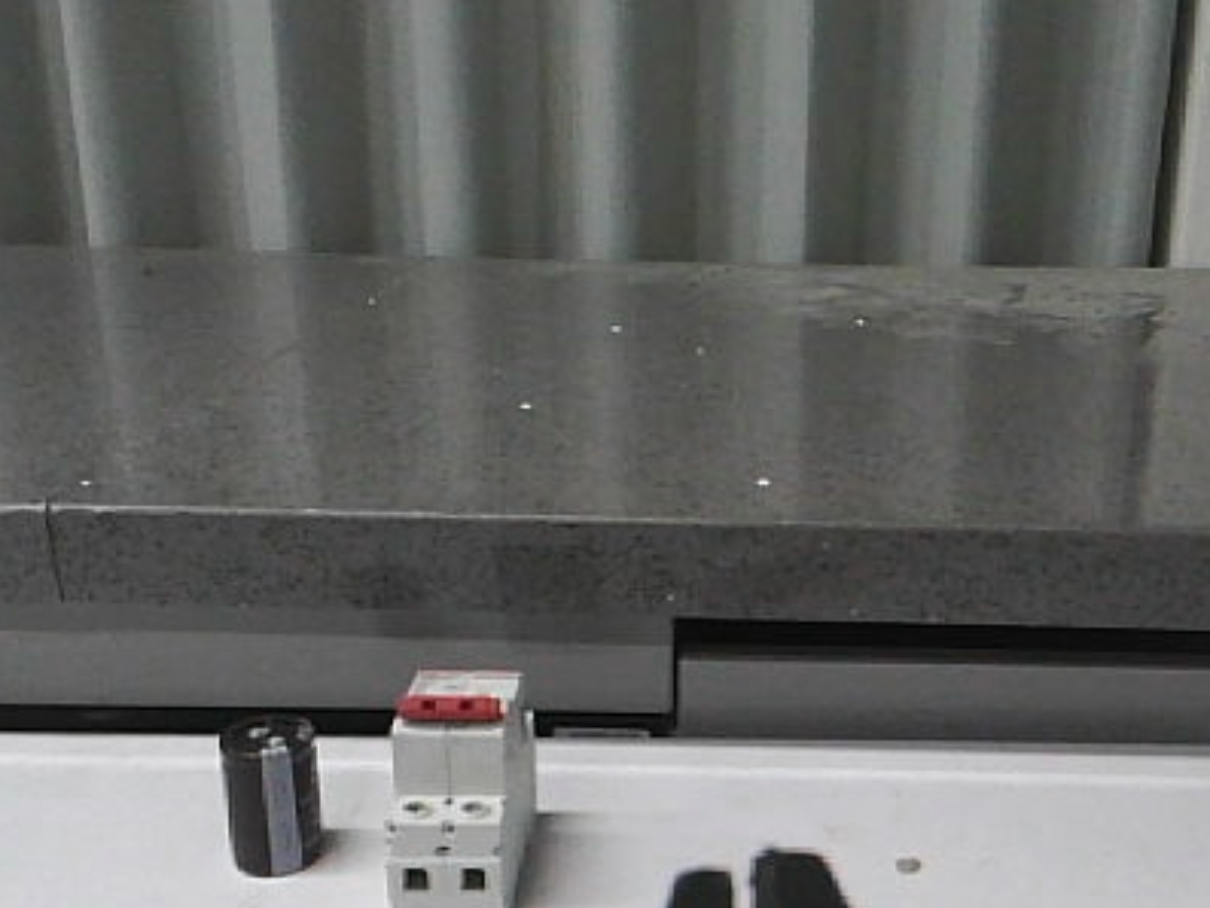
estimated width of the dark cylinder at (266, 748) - 1.1 inches
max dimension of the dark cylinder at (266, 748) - 2.0 inches
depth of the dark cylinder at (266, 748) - 18.8 inches
